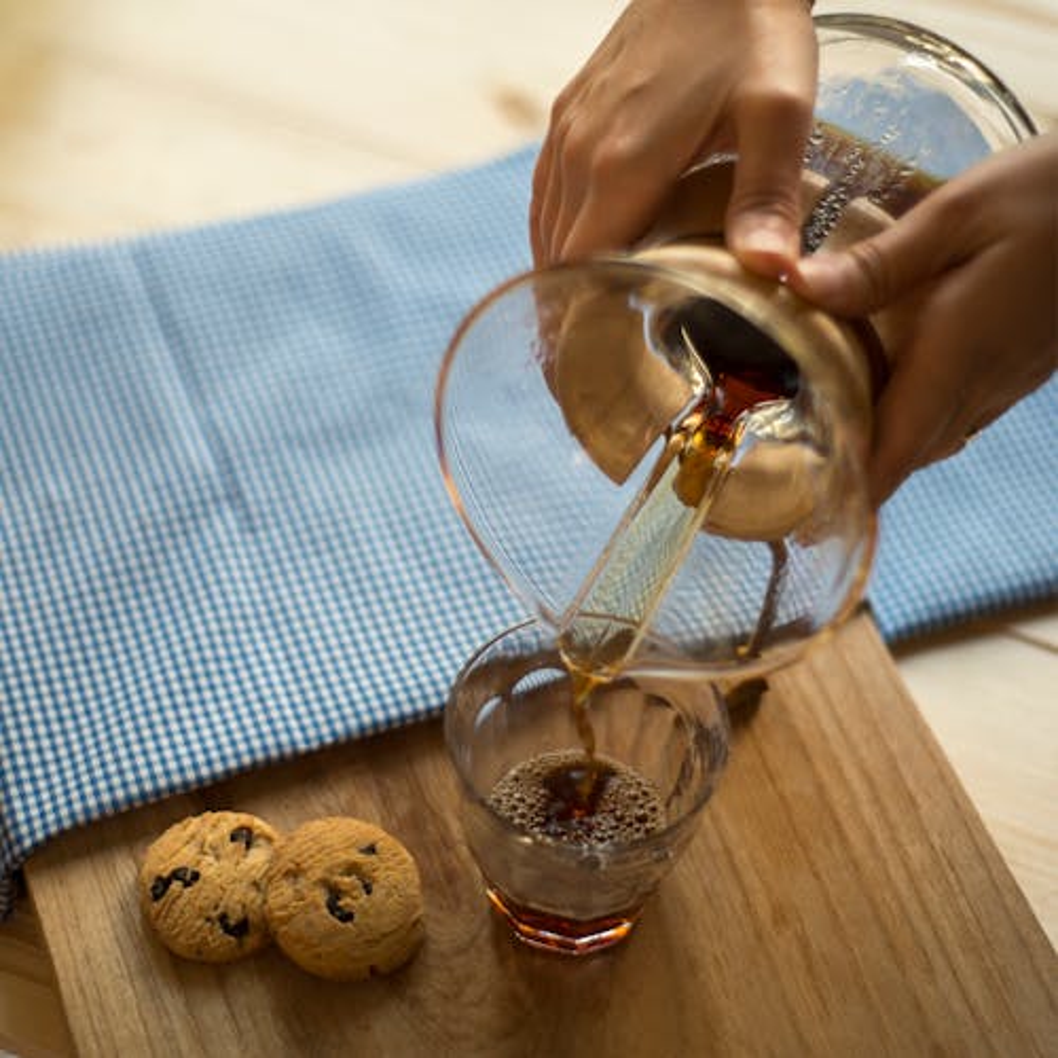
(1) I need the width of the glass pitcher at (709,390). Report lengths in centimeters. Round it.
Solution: 11 centimeters
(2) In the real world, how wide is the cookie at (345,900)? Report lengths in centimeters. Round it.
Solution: 5 centimeters
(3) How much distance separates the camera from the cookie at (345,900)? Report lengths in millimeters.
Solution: 702 millimeters
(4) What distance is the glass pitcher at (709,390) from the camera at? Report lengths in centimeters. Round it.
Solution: 65 centimeters
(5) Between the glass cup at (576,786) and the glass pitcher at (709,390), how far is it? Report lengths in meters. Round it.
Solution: 0.15 meters
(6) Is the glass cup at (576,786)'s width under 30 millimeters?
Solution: no
